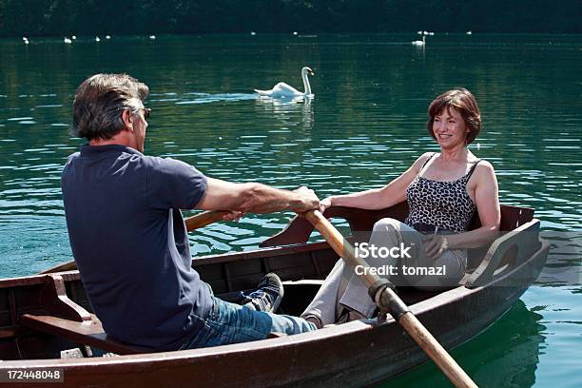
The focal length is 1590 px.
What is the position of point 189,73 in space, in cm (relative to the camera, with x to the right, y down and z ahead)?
(-321, -381, 5045)

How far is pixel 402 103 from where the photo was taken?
34.9 m

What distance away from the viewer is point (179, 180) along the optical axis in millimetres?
7137

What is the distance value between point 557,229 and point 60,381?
881 cm

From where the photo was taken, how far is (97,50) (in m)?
76.2

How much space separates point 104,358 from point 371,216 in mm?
5152

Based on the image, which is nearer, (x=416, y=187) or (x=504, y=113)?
(x=416, y=187)

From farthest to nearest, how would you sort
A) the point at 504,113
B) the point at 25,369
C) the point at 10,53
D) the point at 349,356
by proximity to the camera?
the point at 10,53 → the point at 504,113 → the point at 349,356 → the point at 25,369

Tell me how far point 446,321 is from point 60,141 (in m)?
16.7

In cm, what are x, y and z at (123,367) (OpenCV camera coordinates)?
(-75, 77, 712)

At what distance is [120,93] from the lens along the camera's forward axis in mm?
7286

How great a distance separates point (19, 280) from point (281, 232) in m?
3.01

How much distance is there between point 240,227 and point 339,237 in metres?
7.05

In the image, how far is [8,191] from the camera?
1866 centimetres

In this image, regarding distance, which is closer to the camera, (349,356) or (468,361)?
(349,356)

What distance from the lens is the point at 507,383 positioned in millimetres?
9991

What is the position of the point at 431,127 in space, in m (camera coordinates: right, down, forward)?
(0.93, -0.44, 10.53)

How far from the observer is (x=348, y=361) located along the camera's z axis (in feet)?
28.4

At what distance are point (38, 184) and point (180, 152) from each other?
405 cm

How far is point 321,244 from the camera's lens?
38.6 ft

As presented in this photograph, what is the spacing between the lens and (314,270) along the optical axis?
38.5 ft

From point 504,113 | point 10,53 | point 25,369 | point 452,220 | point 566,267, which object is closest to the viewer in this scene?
point 25,369
